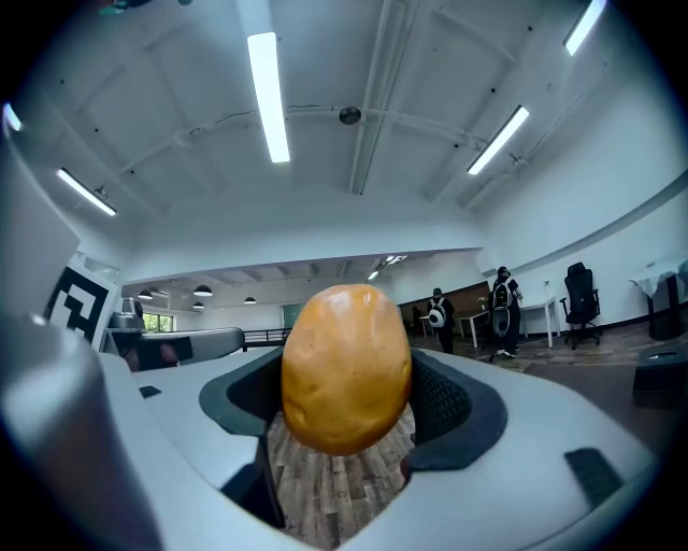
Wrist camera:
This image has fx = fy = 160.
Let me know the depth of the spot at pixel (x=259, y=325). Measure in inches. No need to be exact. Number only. 243
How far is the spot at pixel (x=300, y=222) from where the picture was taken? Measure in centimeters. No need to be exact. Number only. 277
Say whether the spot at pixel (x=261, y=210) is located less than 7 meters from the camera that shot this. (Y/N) Y
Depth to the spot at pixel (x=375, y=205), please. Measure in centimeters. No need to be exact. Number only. 305
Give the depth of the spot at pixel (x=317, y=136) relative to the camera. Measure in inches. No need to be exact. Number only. 78
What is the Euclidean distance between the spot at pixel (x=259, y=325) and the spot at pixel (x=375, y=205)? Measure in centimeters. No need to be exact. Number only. 630
